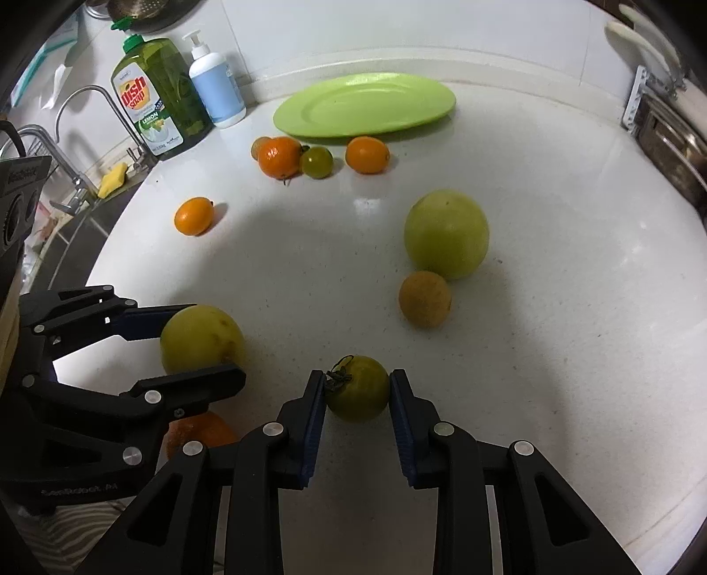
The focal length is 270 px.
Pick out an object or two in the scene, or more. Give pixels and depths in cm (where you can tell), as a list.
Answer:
- big green fruit (446,234): 12.8 cm
- blue pump bottle (216,82)
- dish soap bottle (154,93)
- brown round fruit (424,298): 13.0 cm
- small green tomato (359,389): 10.3 cm
- sink tap (116,105)

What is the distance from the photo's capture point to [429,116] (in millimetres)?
219

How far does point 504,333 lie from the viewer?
0.453 feet

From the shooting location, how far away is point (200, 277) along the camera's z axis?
7.49 inches

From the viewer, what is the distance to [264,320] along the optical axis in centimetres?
16.4

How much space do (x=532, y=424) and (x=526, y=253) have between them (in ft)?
0.36

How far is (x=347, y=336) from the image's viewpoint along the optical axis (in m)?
0.15

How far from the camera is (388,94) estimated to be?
286mm

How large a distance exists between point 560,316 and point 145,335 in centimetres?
24.9

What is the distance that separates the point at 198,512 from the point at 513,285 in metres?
0.18

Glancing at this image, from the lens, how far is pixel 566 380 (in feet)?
0.39

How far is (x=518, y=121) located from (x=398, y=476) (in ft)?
1.28

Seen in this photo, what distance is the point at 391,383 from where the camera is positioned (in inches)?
4.30

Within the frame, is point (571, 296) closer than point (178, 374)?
No

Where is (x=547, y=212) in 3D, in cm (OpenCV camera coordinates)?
(15.4, -7.4, 17.2)

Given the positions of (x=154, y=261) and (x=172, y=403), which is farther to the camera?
(x=154, y=261)

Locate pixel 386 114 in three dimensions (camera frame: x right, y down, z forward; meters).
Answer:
(0.034, -0.217, 0.256)

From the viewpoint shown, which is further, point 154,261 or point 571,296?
point 154,261
